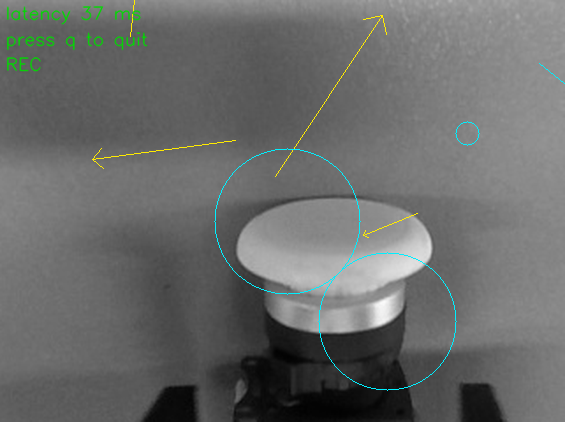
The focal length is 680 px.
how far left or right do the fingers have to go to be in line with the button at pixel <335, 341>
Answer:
Around 0.4cm right.
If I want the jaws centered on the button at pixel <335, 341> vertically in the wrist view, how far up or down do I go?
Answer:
You need 3.0cm up.
